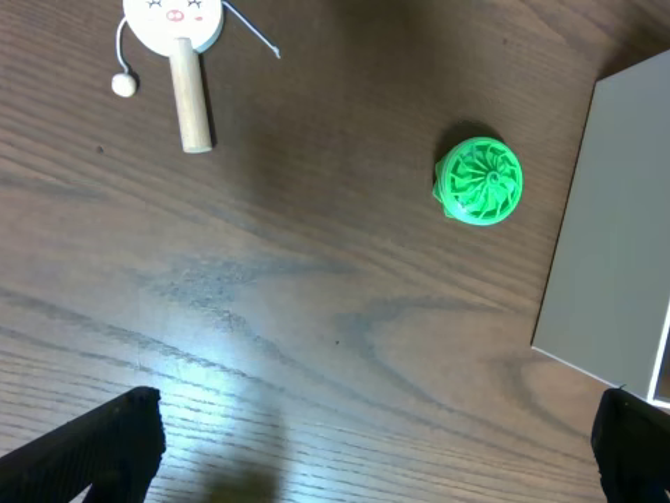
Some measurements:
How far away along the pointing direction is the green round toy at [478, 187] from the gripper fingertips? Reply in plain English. Around 18.3 cm to go.
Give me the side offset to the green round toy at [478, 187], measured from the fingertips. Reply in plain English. Looks like 6.2 cm to the right.
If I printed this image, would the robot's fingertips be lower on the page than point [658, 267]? Yes.
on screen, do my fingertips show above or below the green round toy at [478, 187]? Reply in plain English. In the photo, the fingertips are below the green round toy at [478, 187].
